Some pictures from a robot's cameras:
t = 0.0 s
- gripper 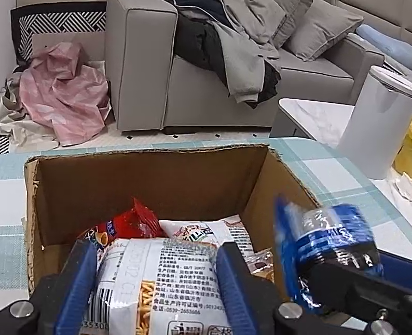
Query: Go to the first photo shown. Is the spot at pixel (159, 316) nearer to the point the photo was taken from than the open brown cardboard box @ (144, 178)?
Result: yes
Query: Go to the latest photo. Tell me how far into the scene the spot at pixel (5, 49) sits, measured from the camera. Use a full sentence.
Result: The spot at pixel (5, 49) has a depth from the camera of 165.5 cm.
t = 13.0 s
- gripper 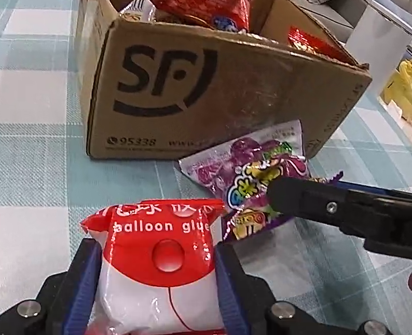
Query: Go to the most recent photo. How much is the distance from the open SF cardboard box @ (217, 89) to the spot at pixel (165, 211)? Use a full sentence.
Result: The open SF cardboard box @ (217, 89) and the spot at pixel (165, 211) sit about 13.9 cm from each other.
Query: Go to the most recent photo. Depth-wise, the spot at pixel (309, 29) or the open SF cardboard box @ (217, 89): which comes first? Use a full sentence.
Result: In the comparison between the spot at pixel (309, 29) and the open SF cardboard box @ (217, 89), the closer to the camera is the open SF cardboard box @ (217, 89).
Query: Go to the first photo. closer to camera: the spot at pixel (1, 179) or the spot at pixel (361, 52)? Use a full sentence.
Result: Out of the spot at pixel (1, 179) and the spot at pixel (361, 52), closest to the camera is the spot at pixel (1, 179).
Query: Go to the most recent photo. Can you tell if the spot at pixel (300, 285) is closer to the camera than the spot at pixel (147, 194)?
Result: yes
